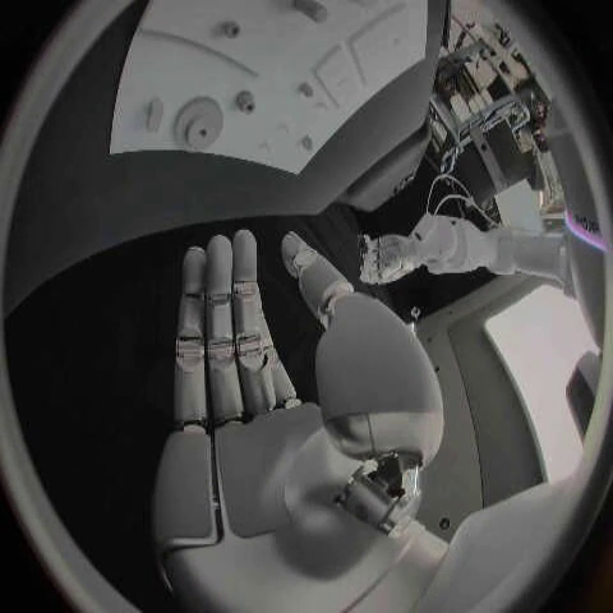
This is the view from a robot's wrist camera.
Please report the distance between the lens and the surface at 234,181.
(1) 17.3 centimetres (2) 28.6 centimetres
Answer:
2
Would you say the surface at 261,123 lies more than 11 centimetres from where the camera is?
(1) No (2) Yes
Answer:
2
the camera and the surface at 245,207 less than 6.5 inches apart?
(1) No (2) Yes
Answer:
1
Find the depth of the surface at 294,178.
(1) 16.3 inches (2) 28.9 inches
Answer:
1
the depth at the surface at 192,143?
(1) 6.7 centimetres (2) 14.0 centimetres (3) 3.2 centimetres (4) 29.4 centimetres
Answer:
2
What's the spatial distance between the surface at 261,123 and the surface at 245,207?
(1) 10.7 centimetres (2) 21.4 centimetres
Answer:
2
